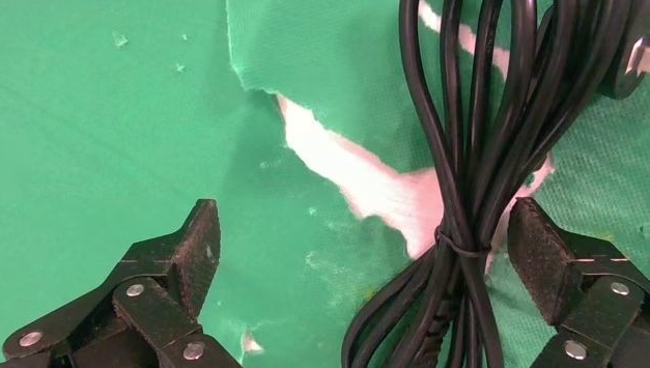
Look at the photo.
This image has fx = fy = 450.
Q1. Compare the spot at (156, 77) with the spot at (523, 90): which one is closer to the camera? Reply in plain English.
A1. Of the spot at (156, 77) and the spot at (523, 90), the camera is closer to the spot at (523, 90).

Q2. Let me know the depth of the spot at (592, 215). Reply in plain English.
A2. From the viewpoint of this photo, the spot at (592, 215) is 0.151 m away.

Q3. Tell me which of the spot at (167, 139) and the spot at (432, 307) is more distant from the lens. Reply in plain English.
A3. For the spot at (167, 139) versus the spot at (432, 307), the deeper object is the spot at (167, 139).

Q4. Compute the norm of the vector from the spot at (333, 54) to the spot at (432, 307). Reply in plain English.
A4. The 3D distance between the spot at (333, 54) and the spot at (432, 307) comes to 0.101 m.

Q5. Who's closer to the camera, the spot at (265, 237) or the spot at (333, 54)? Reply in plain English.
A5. Between the spot at (265, 237) and the spot at (333, 54), the one that comes first in depth is the spot at (333, 54).

